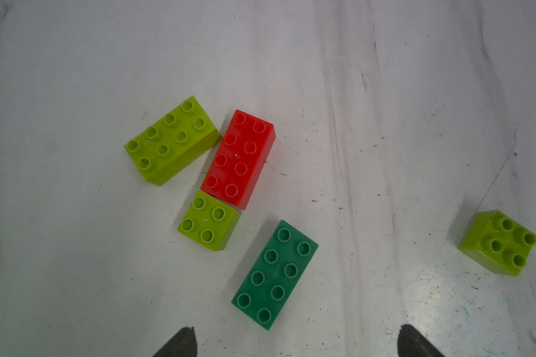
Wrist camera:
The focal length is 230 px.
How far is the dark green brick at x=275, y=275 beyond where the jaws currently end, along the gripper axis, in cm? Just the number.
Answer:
6
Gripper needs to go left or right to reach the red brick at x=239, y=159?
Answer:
left
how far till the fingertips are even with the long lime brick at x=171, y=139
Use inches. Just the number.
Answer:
4
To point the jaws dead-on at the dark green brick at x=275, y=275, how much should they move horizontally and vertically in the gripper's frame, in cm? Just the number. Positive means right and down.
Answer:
(-1, 2)
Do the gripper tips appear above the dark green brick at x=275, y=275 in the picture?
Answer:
no
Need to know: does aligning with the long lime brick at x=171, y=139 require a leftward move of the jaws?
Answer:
yes
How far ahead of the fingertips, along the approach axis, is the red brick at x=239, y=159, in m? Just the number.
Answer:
0.10
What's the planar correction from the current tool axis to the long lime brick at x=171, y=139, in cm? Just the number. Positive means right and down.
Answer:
(-9, -5)
